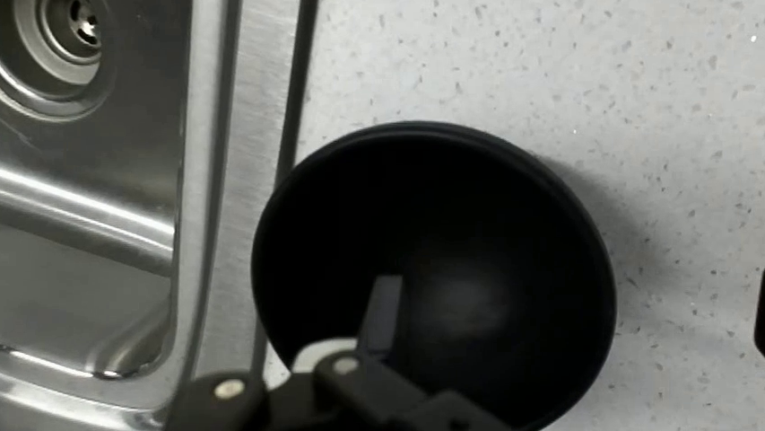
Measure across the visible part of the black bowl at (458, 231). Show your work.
True size ≈ 12.3 cm
Opposite edges: (263, 214), (615, 315)
Apparent size = √((615 − 263)² + (315 − 214)²) = 366 px
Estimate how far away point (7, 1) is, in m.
0.425
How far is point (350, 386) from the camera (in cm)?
10.9
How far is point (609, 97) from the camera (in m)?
0.249
